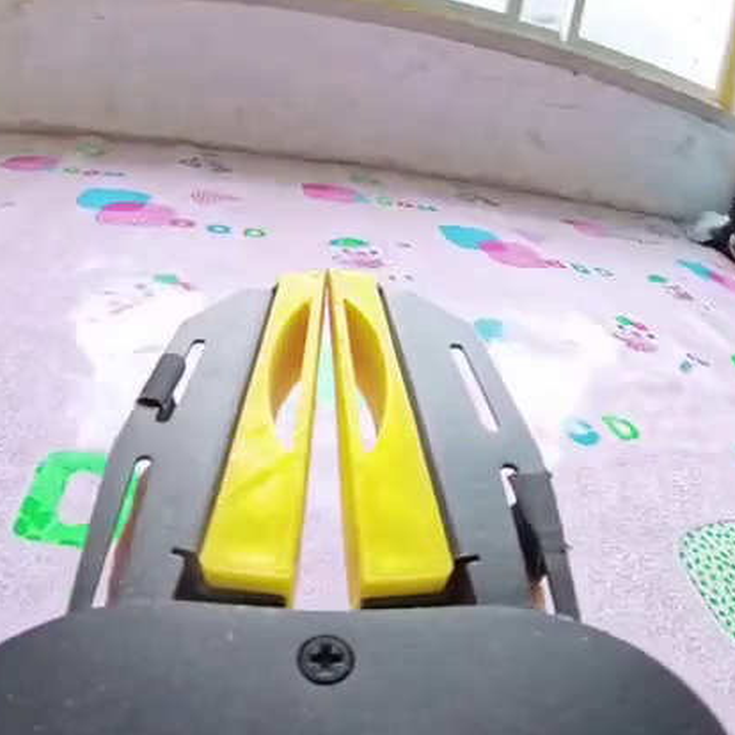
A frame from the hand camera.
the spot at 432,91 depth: 1421 millimeters.
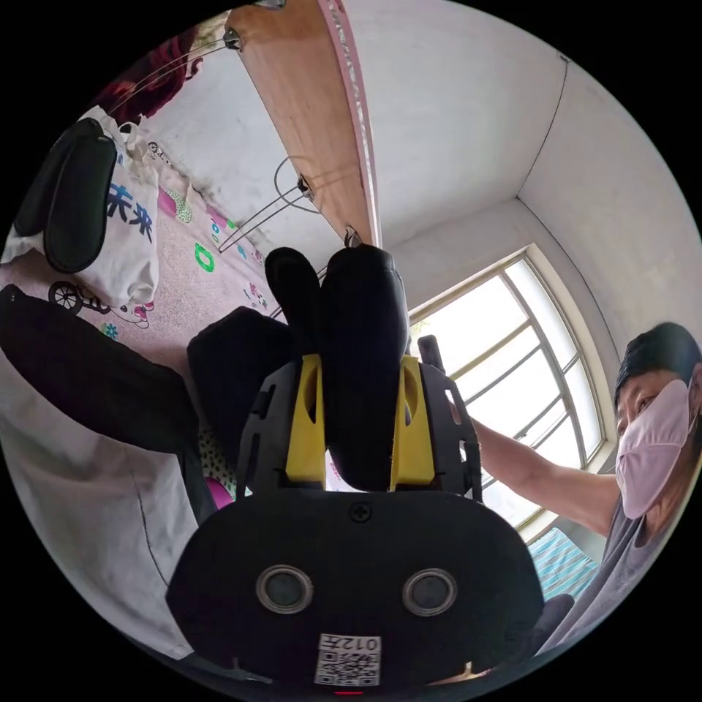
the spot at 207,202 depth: 583 millimeters.
